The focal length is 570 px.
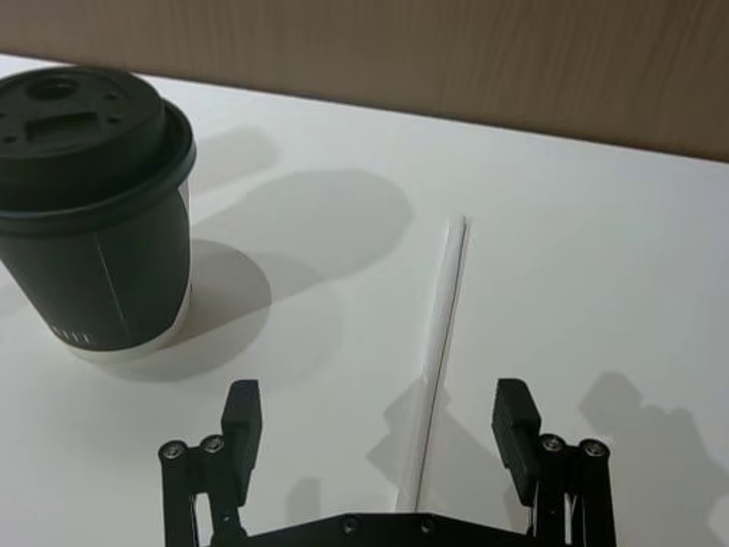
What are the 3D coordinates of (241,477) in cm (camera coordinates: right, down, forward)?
(-3.2, 5.2, 14.4)

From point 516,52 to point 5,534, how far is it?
38.5 centimetres

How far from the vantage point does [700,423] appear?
25.0 cm

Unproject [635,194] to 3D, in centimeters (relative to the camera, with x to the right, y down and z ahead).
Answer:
(17.5, -5.1, 37.2)

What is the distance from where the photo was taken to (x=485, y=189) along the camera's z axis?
363 millimetres

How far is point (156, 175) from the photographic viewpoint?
19.3 centimetres

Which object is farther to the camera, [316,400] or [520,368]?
[520,368]

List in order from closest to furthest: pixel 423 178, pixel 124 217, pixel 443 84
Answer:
1. pixel 124 217
2. pixel 423 178
3. pixel 443 84

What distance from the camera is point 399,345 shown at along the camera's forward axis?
26.5 cm

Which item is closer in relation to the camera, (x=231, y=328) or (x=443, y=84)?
(x=231, y=328)

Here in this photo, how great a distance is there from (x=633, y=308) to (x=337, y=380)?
0.161m

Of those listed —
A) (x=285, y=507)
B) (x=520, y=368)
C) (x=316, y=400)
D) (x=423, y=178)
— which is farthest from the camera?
(x=423, y=178)

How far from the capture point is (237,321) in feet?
0.884

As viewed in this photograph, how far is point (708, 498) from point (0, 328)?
1.025ft

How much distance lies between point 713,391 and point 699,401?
0.036 ft

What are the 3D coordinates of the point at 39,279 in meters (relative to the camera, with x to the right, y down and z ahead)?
(-0.118, 0.002, 0.200)

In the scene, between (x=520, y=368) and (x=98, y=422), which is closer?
(x=98, y=422)

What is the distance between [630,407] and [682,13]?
0.250m

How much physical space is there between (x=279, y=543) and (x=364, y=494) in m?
0.108

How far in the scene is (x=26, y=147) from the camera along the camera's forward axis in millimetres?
180

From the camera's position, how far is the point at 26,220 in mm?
174

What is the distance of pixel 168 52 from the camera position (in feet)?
1.427

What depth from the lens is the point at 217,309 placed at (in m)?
0.274
